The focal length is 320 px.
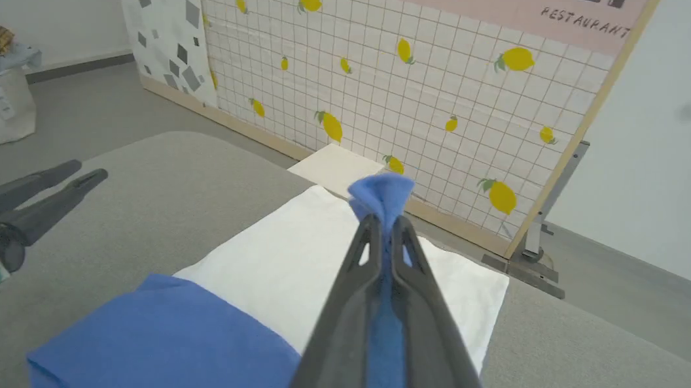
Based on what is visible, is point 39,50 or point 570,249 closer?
point 570,249

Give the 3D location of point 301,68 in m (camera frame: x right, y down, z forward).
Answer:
(-0.142, -0.410, 1.073)

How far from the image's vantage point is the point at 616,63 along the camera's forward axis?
61.0cm

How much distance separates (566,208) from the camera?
96.7cm

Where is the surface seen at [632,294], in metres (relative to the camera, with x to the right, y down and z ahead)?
(0.880, 0.312, 0.898)

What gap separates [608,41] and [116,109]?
176.6cm

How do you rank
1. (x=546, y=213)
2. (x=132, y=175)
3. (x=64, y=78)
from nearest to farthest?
(x=132, y=175)
(x=546, y=213)
(x=64, y=78)

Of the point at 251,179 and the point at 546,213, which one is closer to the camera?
the point at 251,179

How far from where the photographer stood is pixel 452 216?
101.0 cm

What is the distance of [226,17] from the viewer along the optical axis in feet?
3.753

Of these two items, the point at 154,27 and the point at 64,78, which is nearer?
the point at 154,27

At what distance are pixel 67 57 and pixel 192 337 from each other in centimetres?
202.1

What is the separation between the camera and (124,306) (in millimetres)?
347

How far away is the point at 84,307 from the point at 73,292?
0.027 meters

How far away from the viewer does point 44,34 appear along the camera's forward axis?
1570mm

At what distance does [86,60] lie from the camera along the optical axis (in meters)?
1.758

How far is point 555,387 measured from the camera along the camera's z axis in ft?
1.054

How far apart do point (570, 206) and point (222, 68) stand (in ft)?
4.389

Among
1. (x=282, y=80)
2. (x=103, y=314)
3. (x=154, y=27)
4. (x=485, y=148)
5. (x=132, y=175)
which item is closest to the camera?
(x=103, y=314)

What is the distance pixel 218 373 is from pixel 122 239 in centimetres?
23.6

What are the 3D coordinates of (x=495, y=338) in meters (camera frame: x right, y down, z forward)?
(0.175, 0.170, 0.363)

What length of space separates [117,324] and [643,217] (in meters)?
1.216

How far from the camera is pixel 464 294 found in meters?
0.411
